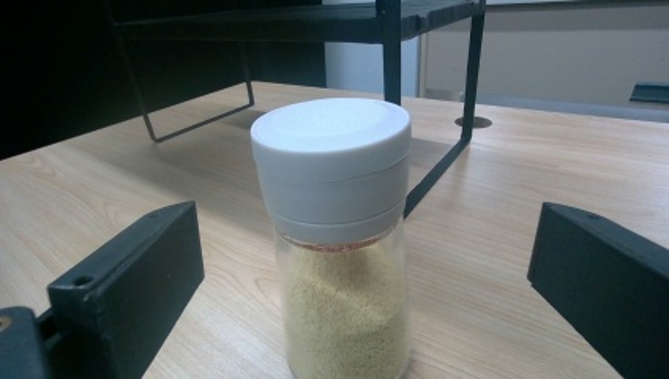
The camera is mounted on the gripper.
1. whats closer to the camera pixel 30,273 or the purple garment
Not in frame
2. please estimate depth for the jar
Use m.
0.121
